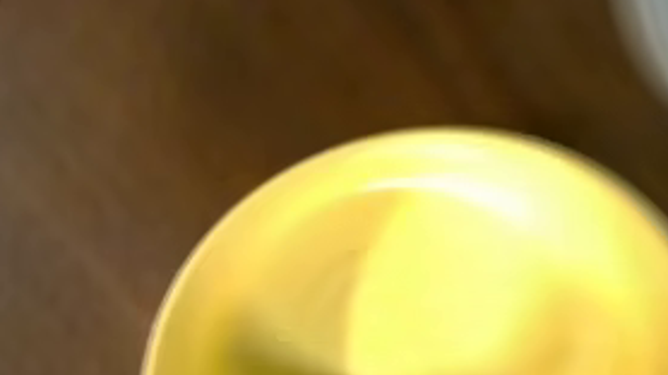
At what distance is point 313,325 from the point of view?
0.671 ft

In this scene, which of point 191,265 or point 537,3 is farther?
point 537,3

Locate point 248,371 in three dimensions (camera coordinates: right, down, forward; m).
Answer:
(-0.023, 0.049, 0.204)

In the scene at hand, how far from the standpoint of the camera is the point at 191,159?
199 millimetres

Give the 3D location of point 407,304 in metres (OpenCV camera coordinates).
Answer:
(0.019, 0.031, 0.204)

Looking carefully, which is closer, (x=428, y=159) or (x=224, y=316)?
(x=428, y=159)

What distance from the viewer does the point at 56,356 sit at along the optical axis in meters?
0.21

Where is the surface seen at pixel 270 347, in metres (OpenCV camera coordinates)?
(-0.017, 0.042, 0.205)

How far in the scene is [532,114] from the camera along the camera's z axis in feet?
0.65

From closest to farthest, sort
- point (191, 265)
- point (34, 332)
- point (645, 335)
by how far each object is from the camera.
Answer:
point (191, 265)
point (645, 335)
point (34, 332)

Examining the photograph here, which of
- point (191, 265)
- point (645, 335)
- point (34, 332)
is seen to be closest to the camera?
point (191, 265)

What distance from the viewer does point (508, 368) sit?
0.681ft

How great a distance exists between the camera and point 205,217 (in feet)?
0.66

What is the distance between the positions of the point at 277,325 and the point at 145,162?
55mm

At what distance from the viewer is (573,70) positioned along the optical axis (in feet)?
0.65

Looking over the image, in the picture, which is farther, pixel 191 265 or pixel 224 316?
pixel 224 316

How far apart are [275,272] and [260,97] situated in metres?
0.04

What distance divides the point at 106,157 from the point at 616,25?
13.1cm

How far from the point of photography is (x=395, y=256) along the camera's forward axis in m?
0.20

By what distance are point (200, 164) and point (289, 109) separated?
27 mm

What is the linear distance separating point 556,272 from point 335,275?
0.06 meters

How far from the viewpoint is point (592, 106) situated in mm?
199

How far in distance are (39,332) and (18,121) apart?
0.186ft
